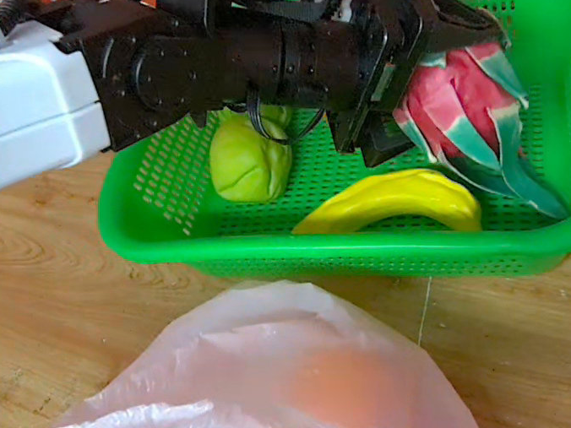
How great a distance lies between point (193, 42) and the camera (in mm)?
295

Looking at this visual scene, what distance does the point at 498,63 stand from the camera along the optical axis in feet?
1.207

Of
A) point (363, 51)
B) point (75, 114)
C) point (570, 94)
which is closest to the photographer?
point (75, 114)

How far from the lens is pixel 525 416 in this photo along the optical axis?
341mm

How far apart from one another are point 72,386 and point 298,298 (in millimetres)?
252

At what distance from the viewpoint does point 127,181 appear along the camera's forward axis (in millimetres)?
460

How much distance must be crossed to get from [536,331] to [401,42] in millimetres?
197

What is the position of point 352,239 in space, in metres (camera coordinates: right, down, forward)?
(0.041, 0.013, 0.336)

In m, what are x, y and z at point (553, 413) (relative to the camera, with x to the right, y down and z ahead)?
(0.164, 0.113, 0.335)

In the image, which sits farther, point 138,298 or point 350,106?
point 138,298

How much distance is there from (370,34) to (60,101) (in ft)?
0.588

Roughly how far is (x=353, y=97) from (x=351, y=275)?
14.2 centimetres

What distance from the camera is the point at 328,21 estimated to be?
1.116ft

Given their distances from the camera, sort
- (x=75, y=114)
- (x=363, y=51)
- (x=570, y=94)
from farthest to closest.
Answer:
(x=570, y=94) → (x=363, y=51) → (x=75, y=114)

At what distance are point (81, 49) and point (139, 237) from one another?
0.196m

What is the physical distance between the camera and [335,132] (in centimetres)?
39.2

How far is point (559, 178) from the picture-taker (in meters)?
0.399

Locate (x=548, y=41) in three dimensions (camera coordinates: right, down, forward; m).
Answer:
(0.210, -0.129, 0.430)

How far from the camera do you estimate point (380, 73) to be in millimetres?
340

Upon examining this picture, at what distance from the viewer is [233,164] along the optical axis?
18.54 inches

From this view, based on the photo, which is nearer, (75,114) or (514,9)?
(75,114)

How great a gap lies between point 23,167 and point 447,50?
0.248m

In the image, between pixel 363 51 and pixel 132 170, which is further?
pixel 132 170
